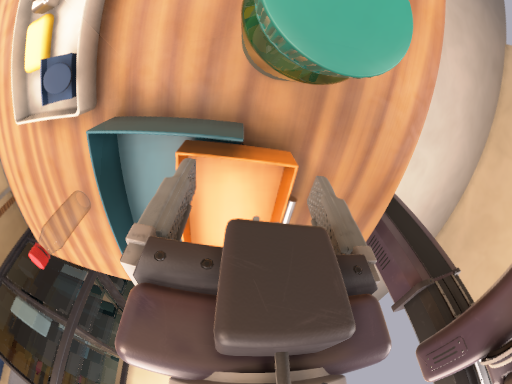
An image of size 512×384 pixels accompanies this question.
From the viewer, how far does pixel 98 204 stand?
237mm

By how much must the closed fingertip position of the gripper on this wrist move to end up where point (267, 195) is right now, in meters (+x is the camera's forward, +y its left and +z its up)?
(0.069, -0.014, -0.012)

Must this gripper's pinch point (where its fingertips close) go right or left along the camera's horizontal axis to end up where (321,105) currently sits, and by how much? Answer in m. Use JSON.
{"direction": "right", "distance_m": 0.070}

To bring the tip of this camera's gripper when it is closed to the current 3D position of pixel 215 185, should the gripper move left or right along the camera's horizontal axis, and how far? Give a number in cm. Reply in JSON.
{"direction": "left", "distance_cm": 4.4}

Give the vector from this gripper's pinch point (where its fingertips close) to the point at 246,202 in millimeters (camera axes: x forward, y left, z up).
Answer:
(73, 10, -21)

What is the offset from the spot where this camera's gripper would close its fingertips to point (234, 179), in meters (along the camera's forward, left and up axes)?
(0.055, 0.023, 0.005)

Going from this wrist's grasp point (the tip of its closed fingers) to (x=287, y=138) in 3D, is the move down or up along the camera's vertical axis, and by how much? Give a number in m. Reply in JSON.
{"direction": "up", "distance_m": 0.049}

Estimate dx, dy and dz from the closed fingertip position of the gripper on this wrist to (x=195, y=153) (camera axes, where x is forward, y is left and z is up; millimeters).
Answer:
(4, 51, 24)

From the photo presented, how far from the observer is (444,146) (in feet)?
3.52

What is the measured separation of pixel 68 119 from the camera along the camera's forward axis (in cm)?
16.3

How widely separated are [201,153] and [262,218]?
4.69 inches

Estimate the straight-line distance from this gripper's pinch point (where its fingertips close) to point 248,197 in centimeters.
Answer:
7.1

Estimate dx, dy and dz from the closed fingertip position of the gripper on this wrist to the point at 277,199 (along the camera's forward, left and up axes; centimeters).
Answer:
(7.0, -2.5, -1.7)

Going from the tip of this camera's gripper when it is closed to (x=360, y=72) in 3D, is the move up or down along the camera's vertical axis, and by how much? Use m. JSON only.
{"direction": "up", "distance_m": 0.037}

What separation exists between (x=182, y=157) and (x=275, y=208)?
0.12 metres

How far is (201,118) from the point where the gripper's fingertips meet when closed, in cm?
9.2

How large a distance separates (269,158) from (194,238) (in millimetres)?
158

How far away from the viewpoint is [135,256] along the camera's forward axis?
71 millimetres

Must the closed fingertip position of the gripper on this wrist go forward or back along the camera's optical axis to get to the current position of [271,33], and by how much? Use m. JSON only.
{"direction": "back", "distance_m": 0.098}

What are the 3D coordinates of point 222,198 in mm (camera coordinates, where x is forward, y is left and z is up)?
(226, 38, -7)
